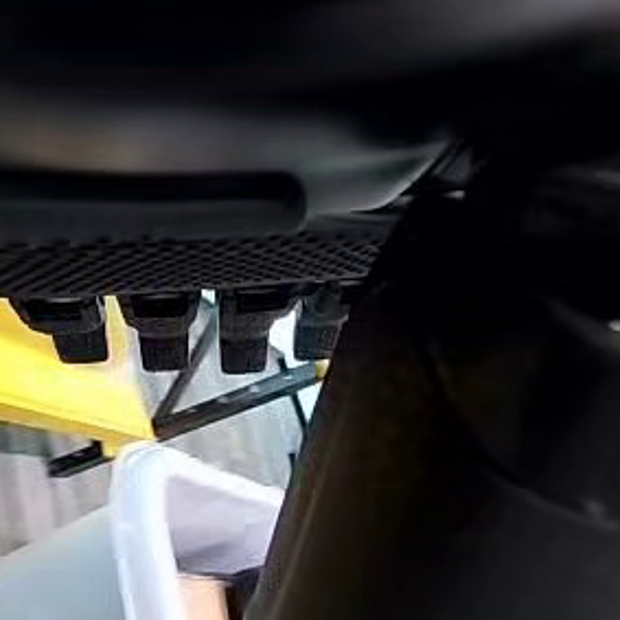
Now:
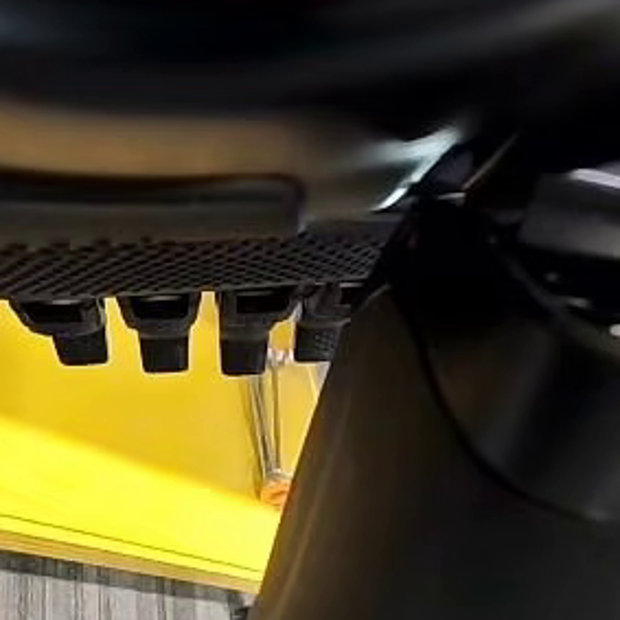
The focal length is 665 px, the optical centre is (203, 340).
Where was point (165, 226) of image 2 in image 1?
on the gripper
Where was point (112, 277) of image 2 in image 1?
on the gripper
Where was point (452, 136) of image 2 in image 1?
on the gripper
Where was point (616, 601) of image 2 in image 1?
on the gripper
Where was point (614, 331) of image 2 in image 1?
on the gripper
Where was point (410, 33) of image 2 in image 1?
on the gripper
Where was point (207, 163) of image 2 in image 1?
on the gripper
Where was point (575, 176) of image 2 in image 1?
on the gripper
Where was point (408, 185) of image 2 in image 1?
on the gripper
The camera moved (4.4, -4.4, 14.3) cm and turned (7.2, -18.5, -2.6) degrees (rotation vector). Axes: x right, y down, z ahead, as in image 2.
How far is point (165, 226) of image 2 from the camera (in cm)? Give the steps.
Match in image 1: it moves with the camera, so can't triangulate
Depth by eye ~ 7.2 cm
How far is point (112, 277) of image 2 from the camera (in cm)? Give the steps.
Match in image 1: it moves with the camera, so can't triangulate
Depth by eye ~ 8.7 cm
